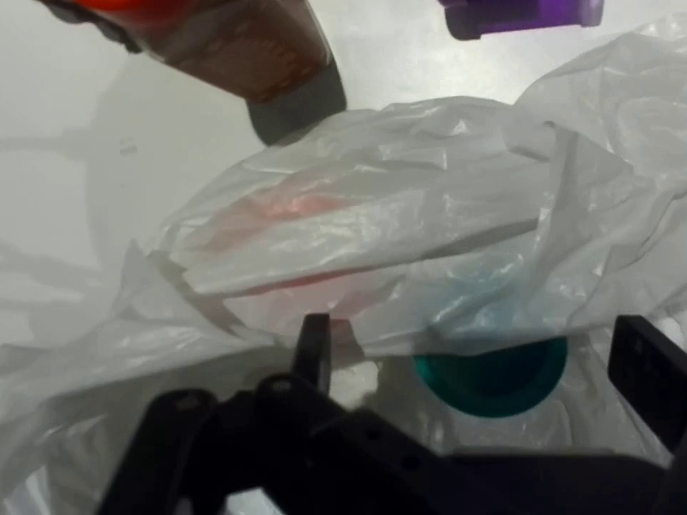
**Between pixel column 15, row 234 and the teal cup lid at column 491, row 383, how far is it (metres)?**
0.275m

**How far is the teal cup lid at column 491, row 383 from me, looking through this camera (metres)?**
0.174m

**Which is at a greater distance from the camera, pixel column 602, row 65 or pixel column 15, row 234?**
pixel column 15, row 234

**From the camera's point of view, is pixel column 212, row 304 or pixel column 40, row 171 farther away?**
pixel column 40, row 171

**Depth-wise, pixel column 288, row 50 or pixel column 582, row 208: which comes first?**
pixel column 582, row 208

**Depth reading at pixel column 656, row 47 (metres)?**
0.175m

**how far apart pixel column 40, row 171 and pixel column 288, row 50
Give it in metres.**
0.175m

